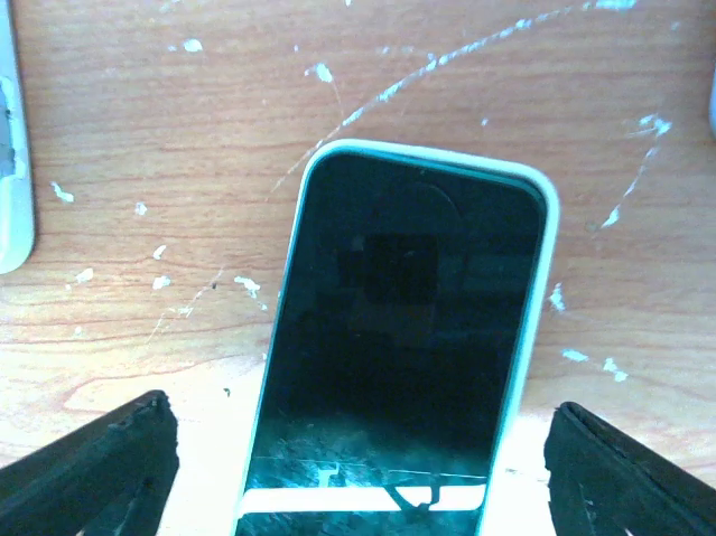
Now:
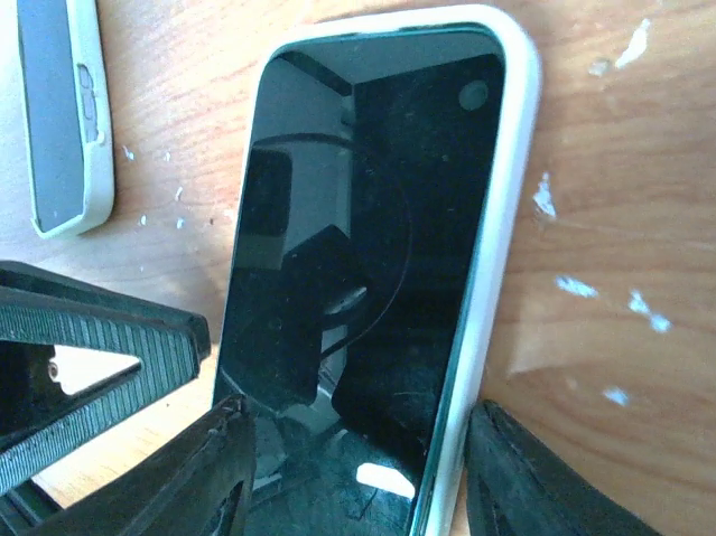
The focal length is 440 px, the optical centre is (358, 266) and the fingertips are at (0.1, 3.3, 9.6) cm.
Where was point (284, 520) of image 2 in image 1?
out of view
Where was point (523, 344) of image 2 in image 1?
[540, 392]
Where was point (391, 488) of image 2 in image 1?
[460, 506]
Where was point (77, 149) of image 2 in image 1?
out of view
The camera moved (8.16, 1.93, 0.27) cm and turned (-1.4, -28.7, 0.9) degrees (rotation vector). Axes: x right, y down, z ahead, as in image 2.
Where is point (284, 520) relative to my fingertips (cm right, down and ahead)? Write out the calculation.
Match in image 1: out of view, so can't triangulate
Depth by eye ≈ 11.4 cm
Right of the camera = (x - centre x) × depth / focal length = (284 - 358) × 11.4 / 440 = -1.9 cm
Down from the camera = (y - centre y) × depth / focal length = (520 - 266) × 11.4 / 440 = 6.6 cm
Offset = (right, down, depth) - fingertips = (-1.9, 6.6, 11.4) - (0.1, 3.3, 9.6) = (-2.0, 3.3, 1.8) cm
Would closing now pinch that exact spot? no
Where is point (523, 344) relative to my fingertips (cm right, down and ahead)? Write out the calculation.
Match in image 1: (540, 392)
Lens distortion: small
Corrected for the turn = (540, 392) rotated by (1.4, 28.7, -0.9) degrees = (904, 430)
Disparity in x = 904 - 523 = 381 px
Pixels from centre = 904 - 358 = 546 px
Depth = (focal length × move right - pixels from centre × move ahead) / disparity = (440 × 8.16 - 546 × 0.27) / 381 = (3590.4 - 147.42) / 381 = 3442.98 / 381 = 9.0 cm
Right of the camera = (x - centre x) × depth / focal length = (523 - 358) × 9.0 / 440 = 3.4 cm
Down from the camera = (y - centre y) × depth / focal length = (344 - 266) × 9.0 / 440 = 1.6 cm
Offset = (right, down, depth) - fingertips = (3.4, 1.6, 9.0) - (0.1, 3.3, 9.6) = (3.3, -1.7, -0.6) cm
Would closing now pinch that exact spot? maybe
